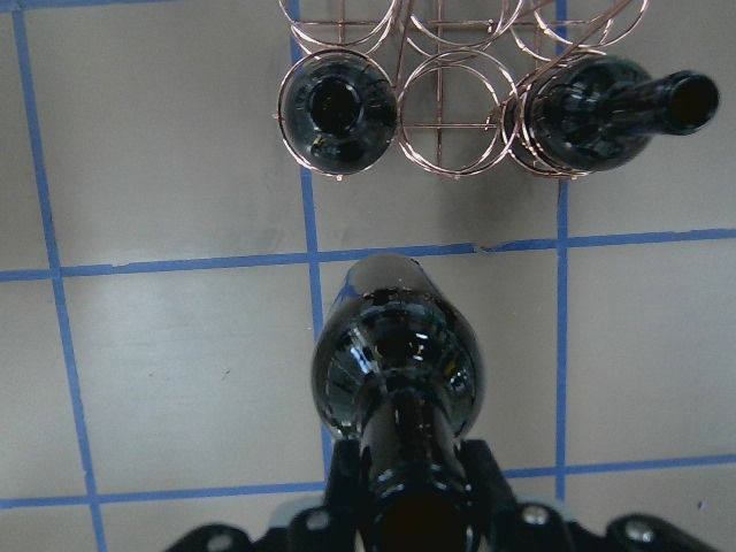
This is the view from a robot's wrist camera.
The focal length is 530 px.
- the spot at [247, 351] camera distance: 52.0 cm
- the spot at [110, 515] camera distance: 55.0 cm
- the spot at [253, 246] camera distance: 50.2 cm
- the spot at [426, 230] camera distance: 50.2 cm
